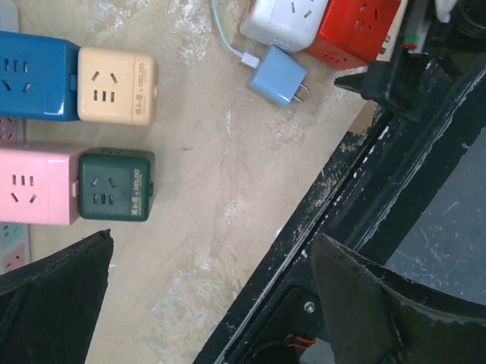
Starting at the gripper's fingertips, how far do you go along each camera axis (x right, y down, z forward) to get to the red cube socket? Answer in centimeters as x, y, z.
[11.6, -16.4, 12.4]
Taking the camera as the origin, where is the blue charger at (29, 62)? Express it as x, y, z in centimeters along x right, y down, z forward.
[-14.3, -8.7, 23.0]
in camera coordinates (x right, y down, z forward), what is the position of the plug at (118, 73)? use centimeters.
[-8.5, -8.5, 24.9]
